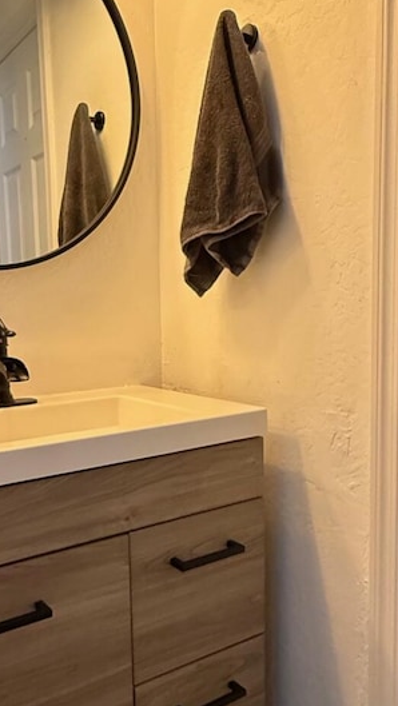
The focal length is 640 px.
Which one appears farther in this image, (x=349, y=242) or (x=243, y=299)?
(x=243, y=299)

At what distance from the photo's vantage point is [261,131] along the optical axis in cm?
125

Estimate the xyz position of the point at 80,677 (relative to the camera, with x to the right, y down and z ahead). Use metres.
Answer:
(-0.19, 0.52, 0.98)

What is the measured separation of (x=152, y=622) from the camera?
3.54 feet

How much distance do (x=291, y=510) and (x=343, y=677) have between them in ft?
1.04

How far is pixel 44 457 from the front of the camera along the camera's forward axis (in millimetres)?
914

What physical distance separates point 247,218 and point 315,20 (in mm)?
355

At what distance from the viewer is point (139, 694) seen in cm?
106

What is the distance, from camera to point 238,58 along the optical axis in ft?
4.10

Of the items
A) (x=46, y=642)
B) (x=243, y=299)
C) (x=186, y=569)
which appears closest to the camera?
(x=46, y=642)

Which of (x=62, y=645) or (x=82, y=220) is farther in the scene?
(x=82, y=220)

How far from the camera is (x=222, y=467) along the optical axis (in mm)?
1163

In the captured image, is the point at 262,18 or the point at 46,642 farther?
the point at 262,18

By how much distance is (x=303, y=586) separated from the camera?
130 centimetres

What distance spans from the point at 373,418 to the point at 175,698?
0.61 metres

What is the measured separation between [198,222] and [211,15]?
1.56ft

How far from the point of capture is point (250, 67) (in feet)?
4.13

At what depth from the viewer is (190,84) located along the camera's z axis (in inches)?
57.9

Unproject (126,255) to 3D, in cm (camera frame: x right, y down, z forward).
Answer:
(-18, -23, 155)

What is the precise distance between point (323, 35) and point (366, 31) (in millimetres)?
96

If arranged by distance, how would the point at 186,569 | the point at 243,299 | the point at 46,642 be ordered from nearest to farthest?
the point at 46,642 < the point at 186,569 < the point at 243,299

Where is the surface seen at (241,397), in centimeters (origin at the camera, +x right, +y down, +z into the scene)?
(9, 10, 143)

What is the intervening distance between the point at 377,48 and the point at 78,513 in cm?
87
